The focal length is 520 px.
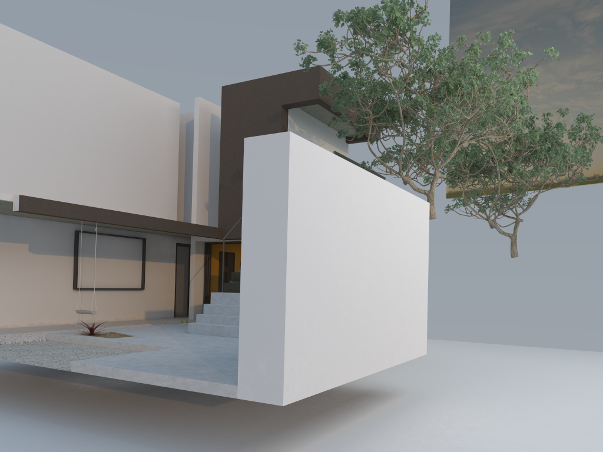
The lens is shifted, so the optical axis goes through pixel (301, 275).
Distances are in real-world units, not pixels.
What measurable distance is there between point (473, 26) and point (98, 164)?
17.4 metres

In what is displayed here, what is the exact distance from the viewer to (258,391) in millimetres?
4566

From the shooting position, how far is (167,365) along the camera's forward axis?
5.70 metres

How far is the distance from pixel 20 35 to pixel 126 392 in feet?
24.6

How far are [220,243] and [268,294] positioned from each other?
9314mm

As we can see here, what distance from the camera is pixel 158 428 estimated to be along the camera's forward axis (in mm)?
5914

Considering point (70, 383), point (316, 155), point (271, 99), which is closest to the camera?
point (316, 155)

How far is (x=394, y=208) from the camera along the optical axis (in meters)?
6.76

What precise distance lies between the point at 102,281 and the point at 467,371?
824 cm

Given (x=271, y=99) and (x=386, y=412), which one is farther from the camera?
(x=271, y=99)

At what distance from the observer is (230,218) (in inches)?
493

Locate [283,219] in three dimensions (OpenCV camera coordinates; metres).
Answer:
(-0.15, -0.48, 4.48)

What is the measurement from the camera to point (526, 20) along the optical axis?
66.8ft

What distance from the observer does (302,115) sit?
12.7 meters

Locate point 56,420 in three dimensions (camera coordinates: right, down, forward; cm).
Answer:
(-290, 172, 615)

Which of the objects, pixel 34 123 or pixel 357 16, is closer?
pixel 357 16

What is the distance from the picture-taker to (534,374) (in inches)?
406

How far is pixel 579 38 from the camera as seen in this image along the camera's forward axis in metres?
19.0

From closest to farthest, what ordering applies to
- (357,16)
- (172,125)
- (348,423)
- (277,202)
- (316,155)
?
1. (277,202)
2. (316,155)
3. (348,423)
4. (357,16)
5. (172,125)

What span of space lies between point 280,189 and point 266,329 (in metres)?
1.23

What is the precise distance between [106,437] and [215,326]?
3.59 meters

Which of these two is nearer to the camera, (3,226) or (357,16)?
(357,16)

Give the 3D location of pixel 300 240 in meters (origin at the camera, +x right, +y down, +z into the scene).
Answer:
(-0.01, -0.31, 4.66)
